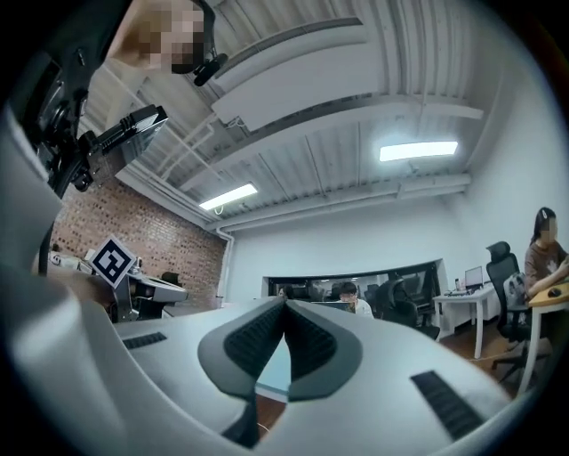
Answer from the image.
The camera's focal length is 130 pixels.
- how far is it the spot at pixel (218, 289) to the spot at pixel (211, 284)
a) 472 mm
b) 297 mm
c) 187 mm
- c) 187 mm
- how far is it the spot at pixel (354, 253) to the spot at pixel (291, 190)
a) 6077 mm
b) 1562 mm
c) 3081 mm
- b) 1562 mm
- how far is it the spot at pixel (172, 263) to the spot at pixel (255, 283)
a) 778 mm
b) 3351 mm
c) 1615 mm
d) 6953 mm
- c) 1615 mm
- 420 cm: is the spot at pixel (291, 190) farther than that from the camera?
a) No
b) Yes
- a) No
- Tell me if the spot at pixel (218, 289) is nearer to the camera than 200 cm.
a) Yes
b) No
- b) No
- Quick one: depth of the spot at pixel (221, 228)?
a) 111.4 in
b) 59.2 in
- a) 111.4 in
